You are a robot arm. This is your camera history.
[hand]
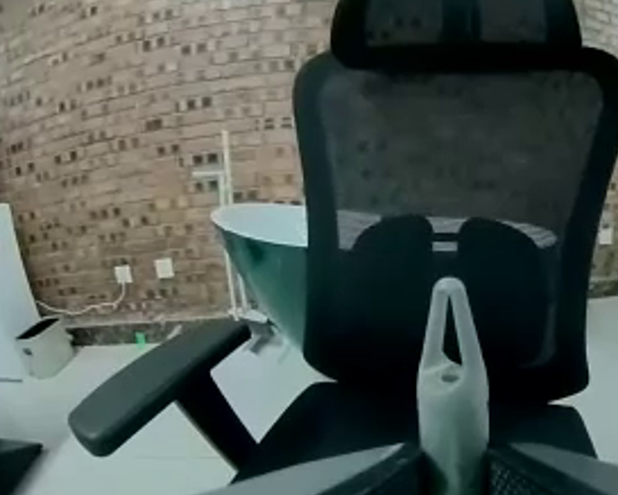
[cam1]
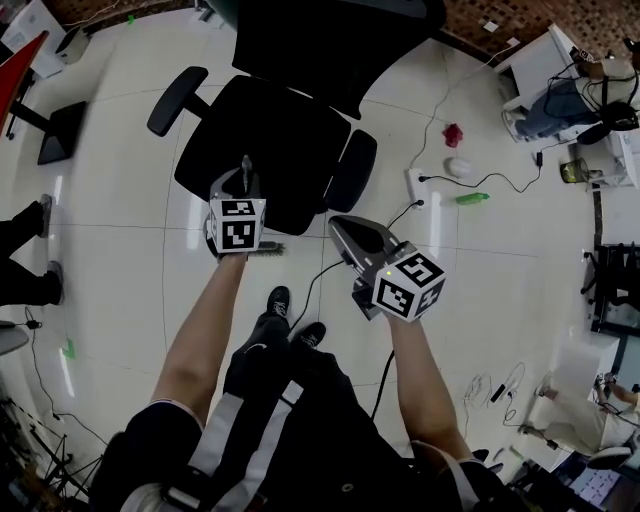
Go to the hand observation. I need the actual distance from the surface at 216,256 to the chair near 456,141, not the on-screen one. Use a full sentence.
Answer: Between the surface at 216,256 and the chair near 456,141, the distance is 1366 mm.
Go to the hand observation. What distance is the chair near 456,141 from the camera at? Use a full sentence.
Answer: The distance between the camera and the chair near 456,141 comes out to 437 mm.
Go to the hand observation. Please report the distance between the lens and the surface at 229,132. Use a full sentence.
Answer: Relative to the camera, the surface at 229,132 sits at a depth of 1491 mm.
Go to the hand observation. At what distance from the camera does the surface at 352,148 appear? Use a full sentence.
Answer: The surface at 352,148 is at a depth of 503 mm.
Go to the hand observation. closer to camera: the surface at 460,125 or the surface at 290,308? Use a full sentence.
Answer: Comparing the surface at 460,125 with the surface at 290,308, the nearer to the camera is the surface at 460,125.
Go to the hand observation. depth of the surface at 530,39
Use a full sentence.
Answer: From where the picture was taken, the surface at 530,39 is about 350 mm away.
